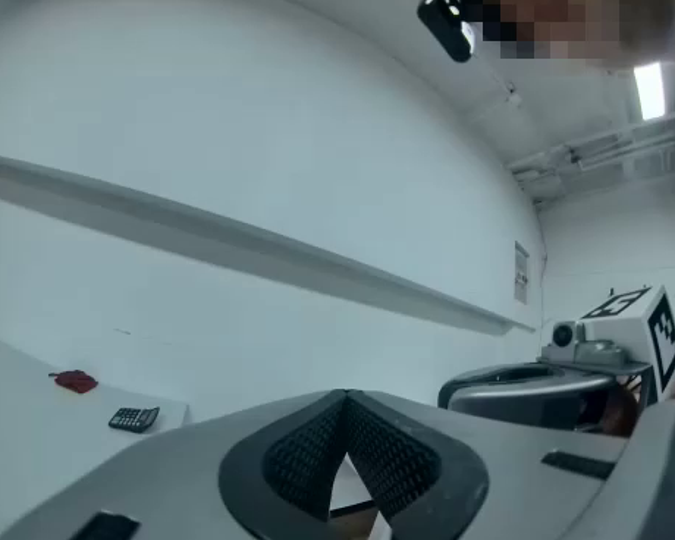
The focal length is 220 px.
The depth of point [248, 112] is 0.70 m.
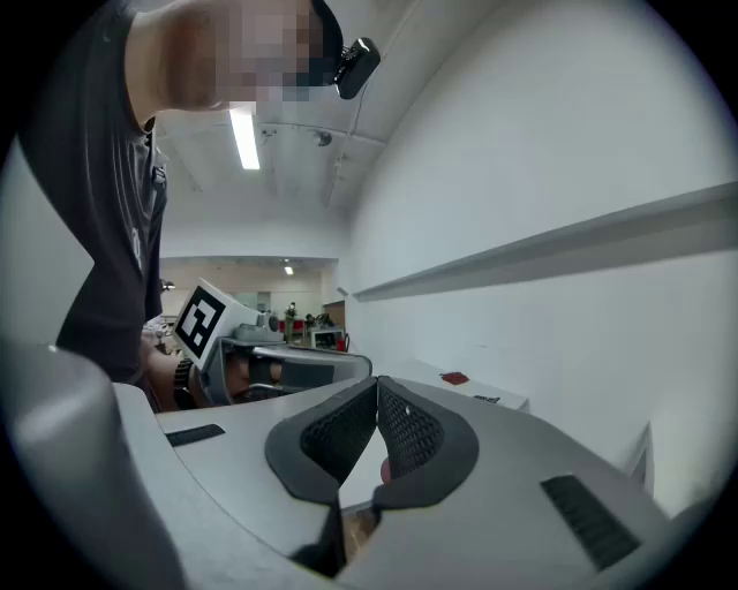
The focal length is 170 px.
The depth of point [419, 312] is 1.26 m.
